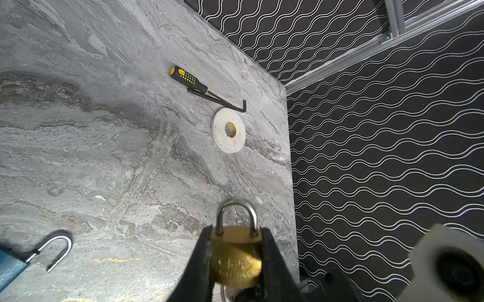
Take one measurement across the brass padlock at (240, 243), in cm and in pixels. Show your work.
Real size ≈ 2.3 cm
Opposite edges: (210, 243), (261, 243)
Size in pixels = 261 - 210 = 51 px
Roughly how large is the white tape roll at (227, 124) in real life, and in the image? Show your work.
Real size ≈ 11.9 cm
Opposite edges: (225, 108), (231, 153)
Size in pixels = sqrt((231 - 225)^2 + (153 - 108)^2) = 45 px
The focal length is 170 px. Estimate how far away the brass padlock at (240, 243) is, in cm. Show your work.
Depth = focal length * real size / size in pixels = 170 * 2.3 / 51 = 7.7 cm
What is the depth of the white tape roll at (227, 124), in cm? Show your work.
Depth = focal length * real size / size in pixels = 170 * 11.9 / 45 = 45.0 cm
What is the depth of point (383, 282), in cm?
44.9
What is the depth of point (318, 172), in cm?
64.3
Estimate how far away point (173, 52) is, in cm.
40.4
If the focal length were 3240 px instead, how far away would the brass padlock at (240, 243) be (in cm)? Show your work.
Depth = focal length * real size / size in pixels = 3240 * 2.3 / 51 = 146.1 cm
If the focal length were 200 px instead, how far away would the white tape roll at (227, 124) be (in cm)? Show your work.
Depth = focal length * real size / size in pixels = 200 * 11.9 / 45 = 52.9 cm
